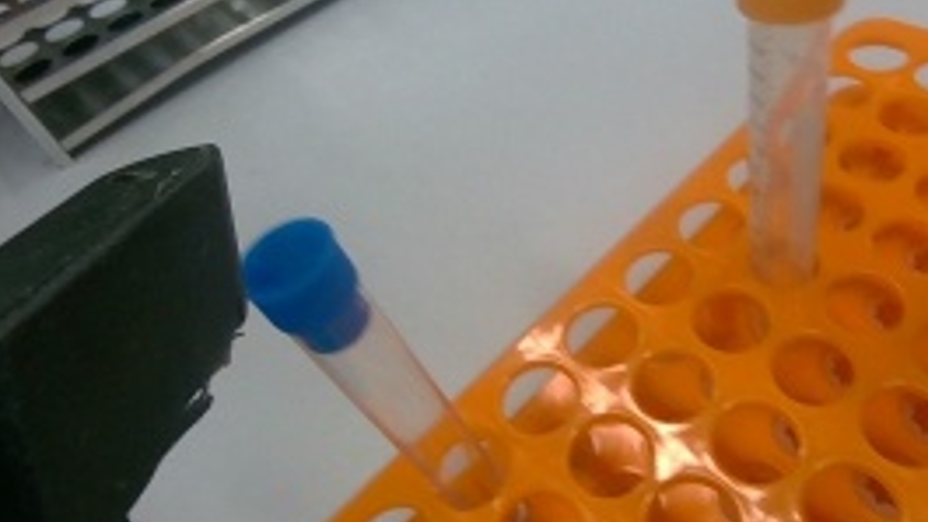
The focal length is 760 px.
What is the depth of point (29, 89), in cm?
34.5
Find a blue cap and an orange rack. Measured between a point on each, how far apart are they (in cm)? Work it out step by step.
Blue cap: pixel (299, 271), depth ≈ 11.4 cm
Orange rack: pixel (765, 439), depth ≈ 16.5 cm
Gap across the image ≈ 9.4 cm
Depth gap = 16.5 − 11.4 = 5.1 cm
Straight-line distance = √(gap across the image² + depth gap²) = √(9.4² + 5.1²) = 10.7 cm
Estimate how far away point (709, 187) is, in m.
0.217
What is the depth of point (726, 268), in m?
0.196
